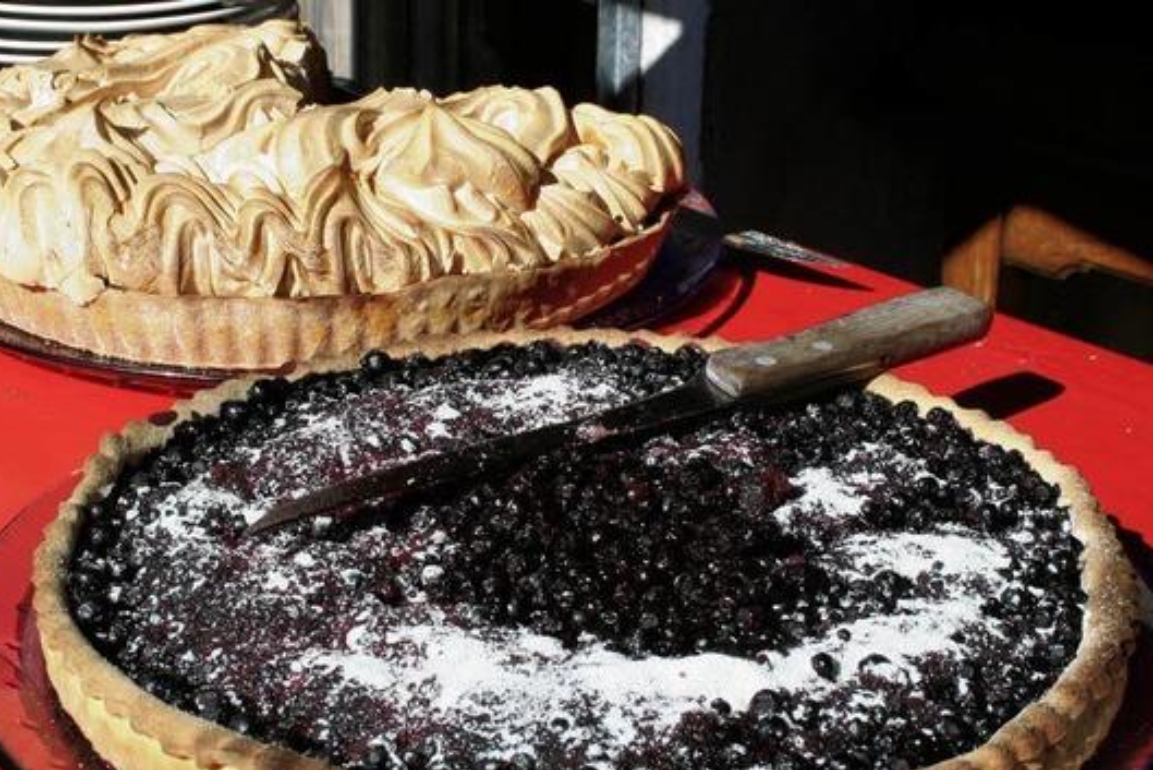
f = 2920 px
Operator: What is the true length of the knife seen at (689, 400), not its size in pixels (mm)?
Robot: It measures roughly 240 millimetres.
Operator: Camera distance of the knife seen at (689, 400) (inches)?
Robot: Approximately 35.3 inches.
